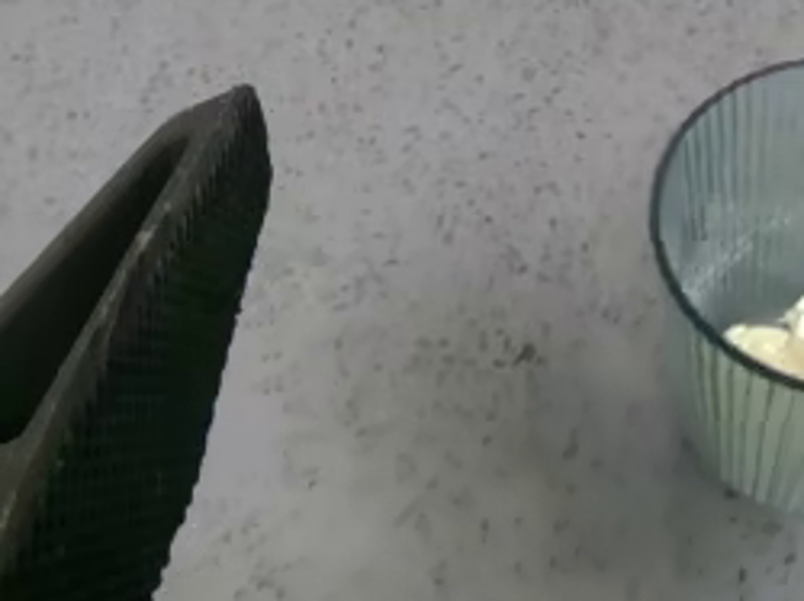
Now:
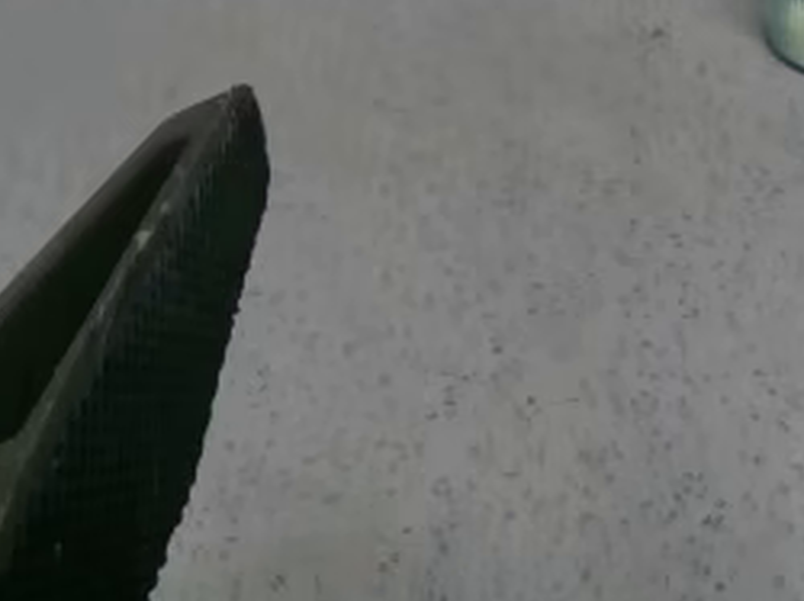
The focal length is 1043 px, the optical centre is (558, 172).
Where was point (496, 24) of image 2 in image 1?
[308, 299]
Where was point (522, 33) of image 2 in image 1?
[337, 328]
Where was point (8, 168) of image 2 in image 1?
out of view
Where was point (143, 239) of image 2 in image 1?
on the gripper
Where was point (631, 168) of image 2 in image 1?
out of view
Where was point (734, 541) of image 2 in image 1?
out of view
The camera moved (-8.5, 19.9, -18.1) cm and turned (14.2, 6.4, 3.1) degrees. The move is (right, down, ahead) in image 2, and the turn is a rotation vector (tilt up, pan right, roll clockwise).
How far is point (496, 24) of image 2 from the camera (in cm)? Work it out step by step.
Match in image 1: (308, 299)
Lens distortion: small
With the camera's turn undone = (308, 299) rotated by (-14.2, -6.4, -3.1) degrees = (174, 604)
Parallax in y = 604 - 24 = 580 px
Pixels from centre = 604 - 172 = 432 px
Depth = (focal length * move down - pixels from centre * move ahead) / parallax = (1043 * 19.9 - 432 * (-18.1)) / 580 = (20755.7 - (-7819.2)) / 580 = 28574.9 / 580 = 49.3 cm
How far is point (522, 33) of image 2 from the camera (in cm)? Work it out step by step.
Match in image 1: (337, 328)
Lens distortion: small
With the camera's turn undone = (337, 328) rotated by (-14.2, -6.4, -3.1) degrees = (207, 635)
Parallax in y = 635 - 33 = 602 px
Pixels from centre = 635 - 172 = 463 px
Depth = (focal length * move down - pixels from centre * move ahead) / parallax = (1043 * 19.9 - 463 * (-18.1)) / 602 = (20755.7 - (-8380.3)) / 602 = 29136 / 602 = 48.4 cm
